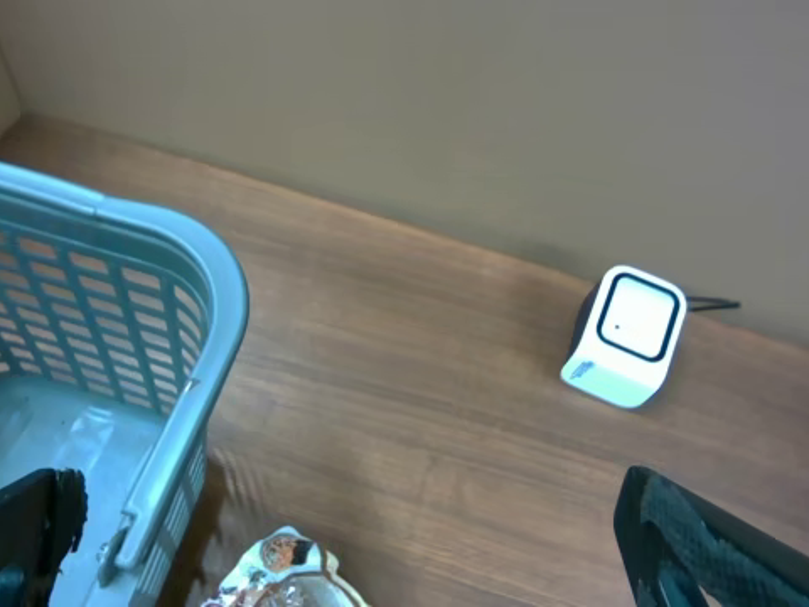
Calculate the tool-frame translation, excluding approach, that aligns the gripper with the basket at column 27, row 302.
Move the gripper 23.4 centimetres to the left and 10.3 centimetres down.

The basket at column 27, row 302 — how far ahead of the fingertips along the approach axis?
Roughly 29.0 centimetres ahead of the tips.

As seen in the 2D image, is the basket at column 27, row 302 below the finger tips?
No.

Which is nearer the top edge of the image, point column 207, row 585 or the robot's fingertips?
The robot's fingertips are nearer the top of the image than point column 207, row 585.

